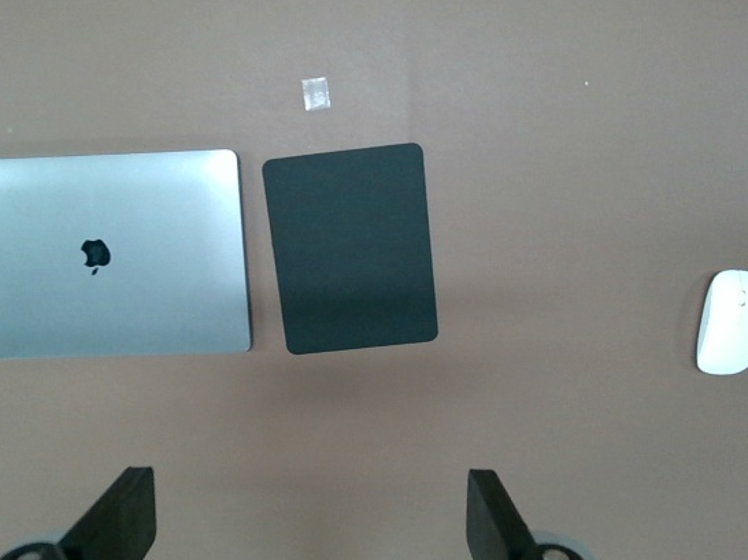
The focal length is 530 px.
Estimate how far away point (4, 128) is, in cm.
53.5
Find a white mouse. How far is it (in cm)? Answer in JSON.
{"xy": [734, 306], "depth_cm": 53.5}
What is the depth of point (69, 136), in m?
0.54
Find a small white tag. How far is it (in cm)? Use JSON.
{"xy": [315, 89], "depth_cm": 52.2}
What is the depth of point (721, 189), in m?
0.53
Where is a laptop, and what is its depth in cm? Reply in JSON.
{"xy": [108, 253], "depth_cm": 54.6}
